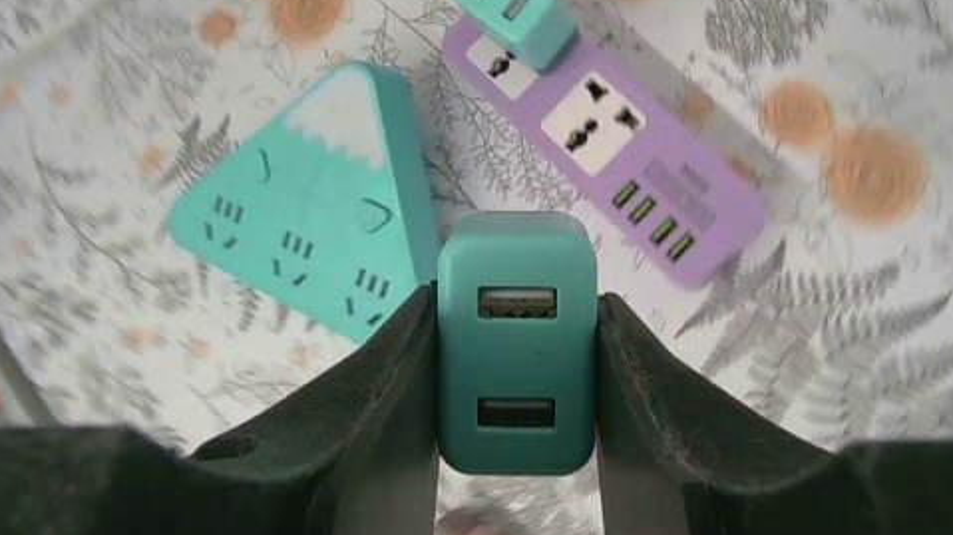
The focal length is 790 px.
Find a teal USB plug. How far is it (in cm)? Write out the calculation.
Location: (516, 390)
Edge pixels: (438, 344), (593, 344)
Span in the image = 593 - 438 = 155 px
Physical span ≈ 2.2 cm
Depth = focal length * physical span / span in the image = 790 * 2.2 / 155 = 11.2 cm
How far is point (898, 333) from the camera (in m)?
0.32
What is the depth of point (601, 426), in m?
0.08
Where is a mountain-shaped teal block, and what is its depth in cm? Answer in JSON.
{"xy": [307, 219], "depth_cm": 35.3}
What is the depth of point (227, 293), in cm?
40.1
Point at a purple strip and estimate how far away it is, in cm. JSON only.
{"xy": [631, 160], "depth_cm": 32.4}
